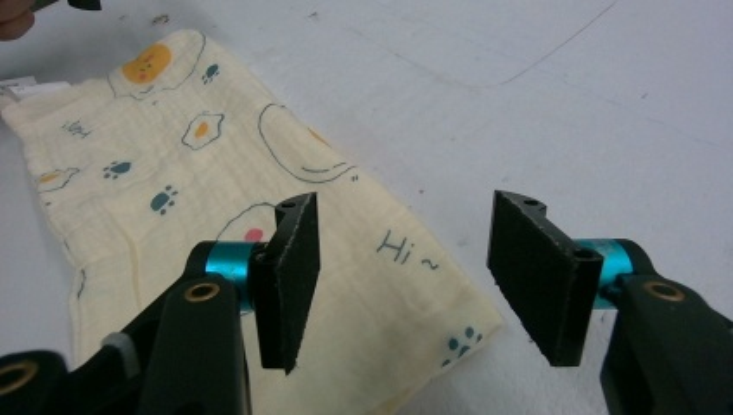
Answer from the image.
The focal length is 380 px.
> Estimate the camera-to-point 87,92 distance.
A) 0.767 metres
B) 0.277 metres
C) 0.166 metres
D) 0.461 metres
B
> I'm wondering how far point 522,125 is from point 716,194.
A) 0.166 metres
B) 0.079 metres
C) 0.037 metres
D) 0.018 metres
B
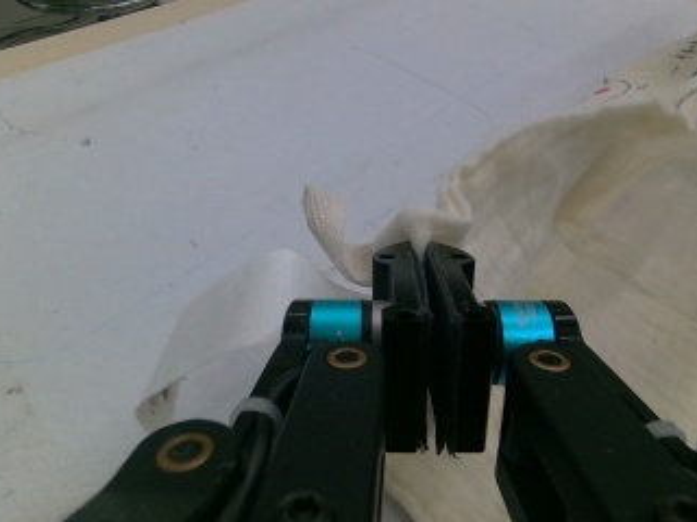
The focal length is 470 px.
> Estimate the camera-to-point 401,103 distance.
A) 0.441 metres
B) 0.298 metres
B
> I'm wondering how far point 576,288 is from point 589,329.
0.022 metres.
